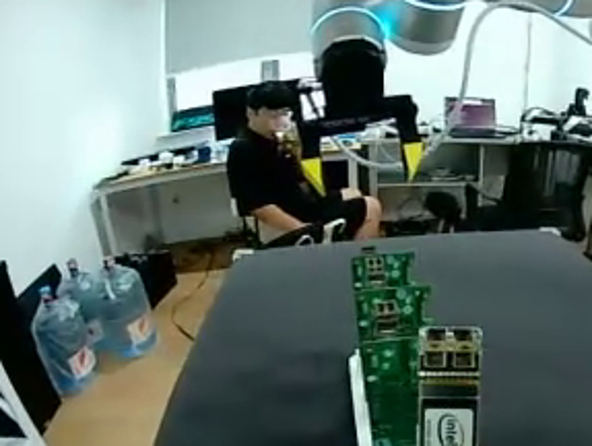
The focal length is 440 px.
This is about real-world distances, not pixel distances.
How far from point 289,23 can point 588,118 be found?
86.88 inches

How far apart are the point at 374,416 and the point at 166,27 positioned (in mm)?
3744

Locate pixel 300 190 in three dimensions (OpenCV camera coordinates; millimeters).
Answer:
(15, -148, 2030)

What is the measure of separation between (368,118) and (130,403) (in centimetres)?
167.7

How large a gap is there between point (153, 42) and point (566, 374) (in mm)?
3795

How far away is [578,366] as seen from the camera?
0.408 meters

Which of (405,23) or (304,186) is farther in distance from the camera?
(304,186)

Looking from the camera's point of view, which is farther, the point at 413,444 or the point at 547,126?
the point at 547,126

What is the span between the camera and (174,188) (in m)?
3.563

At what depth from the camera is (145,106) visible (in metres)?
3.454

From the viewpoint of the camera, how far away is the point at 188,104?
3.522m

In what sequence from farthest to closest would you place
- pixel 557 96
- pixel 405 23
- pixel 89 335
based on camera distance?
pixel 557 96 > pixel 89 335 > pixel 405 23

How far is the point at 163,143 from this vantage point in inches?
140.17

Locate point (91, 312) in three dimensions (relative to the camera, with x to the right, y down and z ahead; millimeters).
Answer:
(-1073, 367, 2032)

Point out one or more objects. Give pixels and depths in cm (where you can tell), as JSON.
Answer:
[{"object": "module", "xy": [448, 426], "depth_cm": 9.3}, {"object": "boards", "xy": [384, 325]}]

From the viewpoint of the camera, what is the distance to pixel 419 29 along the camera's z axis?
21.60 inches

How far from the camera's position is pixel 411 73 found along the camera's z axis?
3.097m

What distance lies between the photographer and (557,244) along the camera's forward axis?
0.769 metres
